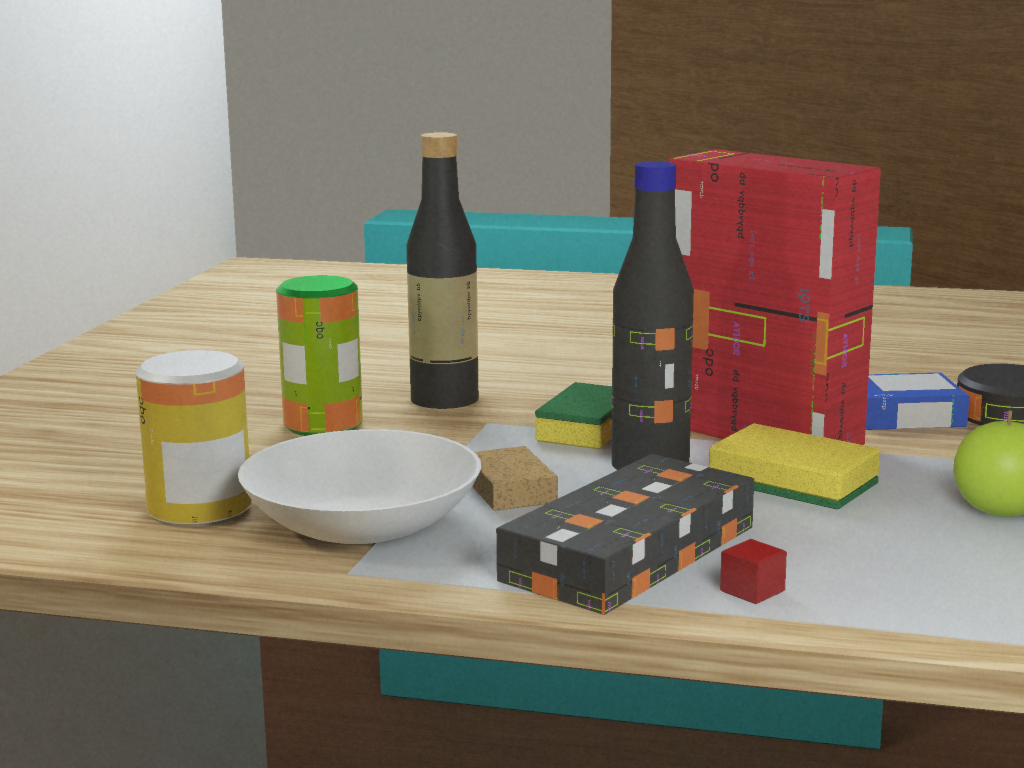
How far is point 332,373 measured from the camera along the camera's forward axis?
1.270 metres

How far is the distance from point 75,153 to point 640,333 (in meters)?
0.704

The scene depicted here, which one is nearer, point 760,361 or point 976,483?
point 976,483

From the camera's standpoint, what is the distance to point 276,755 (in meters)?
2.478

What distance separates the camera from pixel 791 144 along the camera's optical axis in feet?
18.951

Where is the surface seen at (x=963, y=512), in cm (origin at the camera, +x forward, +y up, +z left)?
(111.0, -9.1, -31.8)

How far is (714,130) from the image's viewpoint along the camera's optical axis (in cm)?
611.3

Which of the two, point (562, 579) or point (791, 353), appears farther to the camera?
point (791, 353)

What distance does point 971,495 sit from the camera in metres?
1.088

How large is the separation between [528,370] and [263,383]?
0.801ft

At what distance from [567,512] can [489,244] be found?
1.410 metres

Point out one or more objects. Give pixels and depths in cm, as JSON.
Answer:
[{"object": "box", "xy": [778, 290], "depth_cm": 120.0}]

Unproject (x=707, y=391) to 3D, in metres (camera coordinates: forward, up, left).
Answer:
(1.268, -0.006, -0.157)

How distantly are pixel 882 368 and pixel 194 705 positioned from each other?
3.164 ft

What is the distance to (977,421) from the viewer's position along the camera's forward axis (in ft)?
4.251

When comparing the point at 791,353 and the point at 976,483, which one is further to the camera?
the point at 791,353

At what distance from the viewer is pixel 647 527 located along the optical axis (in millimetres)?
988

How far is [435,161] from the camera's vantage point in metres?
1.311
